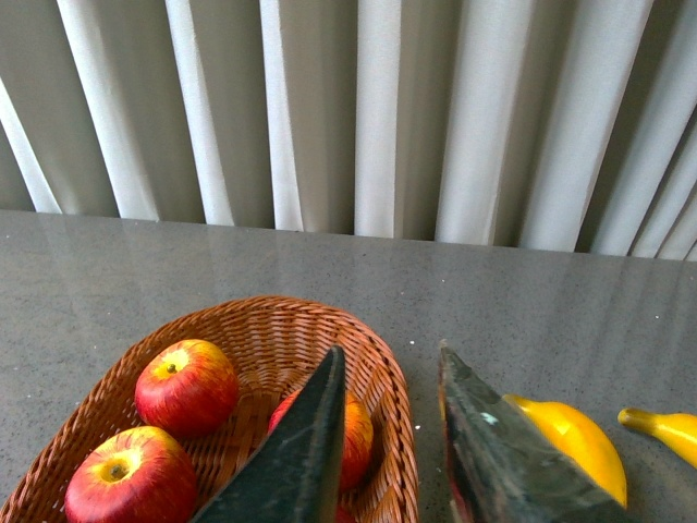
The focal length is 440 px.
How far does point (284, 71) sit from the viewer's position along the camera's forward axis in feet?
1.760

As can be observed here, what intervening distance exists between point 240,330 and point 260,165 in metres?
0.351

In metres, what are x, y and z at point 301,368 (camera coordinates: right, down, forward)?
(-0.045, 0.098, 0.420)

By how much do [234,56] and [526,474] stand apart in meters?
0.635

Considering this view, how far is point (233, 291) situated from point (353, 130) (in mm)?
292

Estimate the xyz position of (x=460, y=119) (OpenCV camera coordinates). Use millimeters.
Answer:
(154, -203, 592)

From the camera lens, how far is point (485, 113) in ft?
1.869

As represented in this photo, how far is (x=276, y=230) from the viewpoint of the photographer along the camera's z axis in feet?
2.337

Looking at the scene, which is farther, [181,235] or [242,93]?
[181,235]

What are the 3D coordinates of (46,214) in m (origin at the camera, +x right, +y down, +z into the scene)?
(-0.533, -0.094, 0.761)

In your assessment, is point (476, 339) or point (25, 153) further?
point (25, 153)

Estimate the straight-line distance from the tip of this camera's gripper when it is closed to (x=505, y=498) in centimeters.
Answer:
4.3

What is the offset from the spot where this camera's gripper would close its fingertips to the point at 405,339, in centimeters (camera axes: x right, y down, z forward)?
(5.5, 5.8, 37.8)

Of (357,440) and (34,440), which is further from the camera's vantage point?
(34,440)

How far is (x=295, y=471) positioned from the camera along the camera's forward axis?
0.204 feet

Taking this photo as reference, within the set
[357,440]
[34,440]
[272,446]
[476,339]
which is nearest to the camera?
[272,446]

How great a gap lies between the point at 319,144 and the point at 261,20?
171 mm

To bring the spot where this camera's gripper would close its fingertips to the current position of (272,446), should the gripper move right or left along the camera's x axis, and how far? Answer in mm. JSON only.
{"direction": "left", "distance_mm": 21}

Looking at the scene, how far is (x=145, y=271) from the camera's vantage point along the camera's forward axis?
0.603 metres

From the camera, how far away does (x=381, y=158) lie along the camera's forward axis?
617 millimetres

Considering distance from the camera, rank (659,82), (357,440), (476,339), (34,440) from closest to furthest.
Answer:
(357,440), (34,440), (476,339), (659,82)

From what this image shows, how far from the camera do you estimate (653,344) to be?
479 millimetres

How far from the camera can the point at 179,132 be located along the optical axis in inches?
26.60

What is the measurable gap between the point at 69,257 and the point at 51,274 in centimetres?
4.4

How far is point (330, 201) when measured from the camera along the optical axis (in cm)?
68.5

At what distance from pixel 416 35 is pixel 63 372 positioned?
1.809 feet

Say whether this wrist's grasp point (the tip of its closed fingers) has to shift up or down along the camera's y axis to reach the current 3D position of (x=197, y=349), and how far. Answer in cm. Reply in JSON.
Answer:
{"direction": "down", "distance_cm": 4.2}
